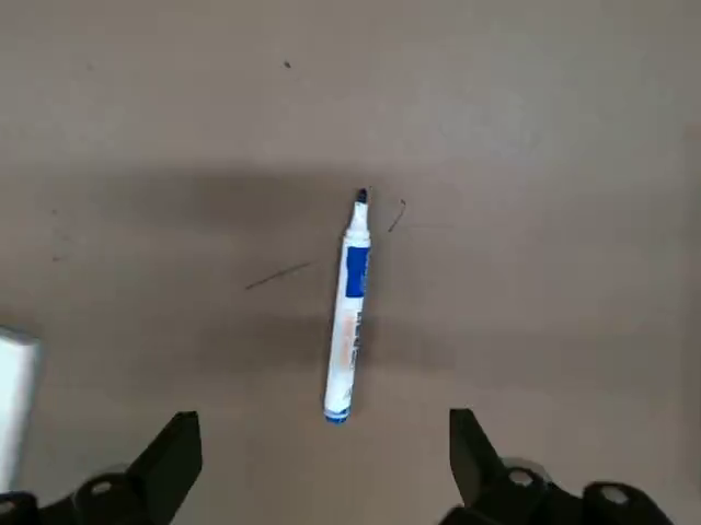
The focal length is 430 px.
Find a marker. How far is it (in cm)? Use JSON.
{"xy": [356, 240], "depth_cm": 22.6}
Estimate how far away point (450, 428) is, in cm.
13.2
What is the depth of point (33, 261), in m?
0.247
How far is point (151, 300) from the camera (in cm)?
25.0
